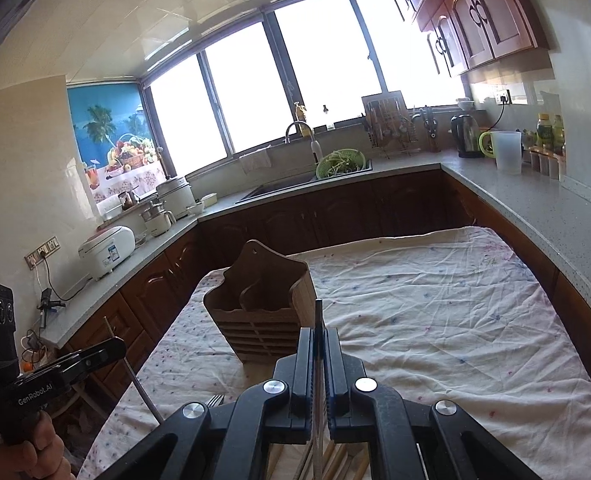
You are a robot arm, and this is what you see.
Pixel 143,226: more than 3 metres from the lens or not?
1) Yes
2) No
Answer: 2) No
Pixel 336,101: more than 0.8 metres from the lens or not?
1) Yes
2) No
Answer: 1) Yes
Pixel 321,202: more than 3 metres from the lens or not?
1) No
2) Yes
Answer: 1) No
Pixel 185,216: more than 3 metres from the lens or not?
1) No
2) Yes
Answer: 1) No
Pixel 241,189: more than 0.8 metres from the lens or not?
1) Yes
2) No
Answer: 1) Yes
